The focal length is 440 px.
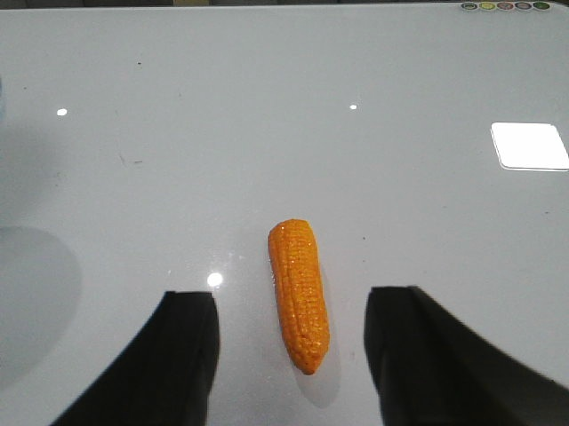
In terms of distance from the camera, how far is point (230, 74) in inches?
24.76

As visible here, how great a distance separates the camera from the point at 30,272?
423mm

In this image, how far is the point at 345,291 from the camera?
15.52 inches

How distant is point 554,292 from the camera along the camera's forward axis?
383 millimetres

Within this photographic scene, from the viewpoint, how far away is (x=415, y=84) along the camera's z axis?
0.59 meters

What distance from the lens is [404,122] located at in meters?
0.54

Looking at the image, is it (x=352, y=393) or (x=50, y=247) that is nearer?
(x=352, y=393)

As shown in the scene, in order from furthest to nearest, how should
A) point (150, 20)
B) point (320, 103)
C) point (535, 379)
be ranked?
point (150, 20) → point (320, 103) → point (535, 379)

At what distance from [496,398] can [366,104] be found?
53.0 centimetres

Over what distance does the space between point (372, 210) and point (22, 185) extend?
39.2 cm

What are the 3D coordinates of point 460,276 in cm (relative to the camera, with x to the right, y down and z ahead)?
(16.2, 6.7, 39.8)

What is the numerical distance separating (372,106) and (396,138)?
0.07 metres

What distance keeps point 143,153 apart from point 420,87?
36.9cm

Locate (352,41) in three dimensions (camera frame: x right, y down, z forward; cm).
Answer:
(10.8, -24.7, 67.1)

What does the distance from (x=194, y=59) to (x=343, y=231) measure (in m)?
0.38

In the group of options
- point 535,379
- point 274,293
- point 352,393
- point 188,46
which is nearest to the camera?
point 535,379

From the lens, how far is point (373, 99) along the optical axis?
57.5cm

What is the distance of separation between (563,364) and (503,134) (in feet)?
0.90

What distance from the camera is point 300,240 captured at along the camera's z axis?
15.00 inches

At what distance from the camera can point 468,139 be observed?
515 millimetres

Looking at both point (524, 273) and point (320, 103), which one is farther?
point (320, 103)

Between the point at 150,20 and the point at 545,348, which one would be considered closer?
the point at 545,348

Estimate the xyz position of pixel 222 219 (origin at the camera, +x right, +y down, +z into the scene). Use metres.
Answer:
(-0.061, 0.018, 0.456)
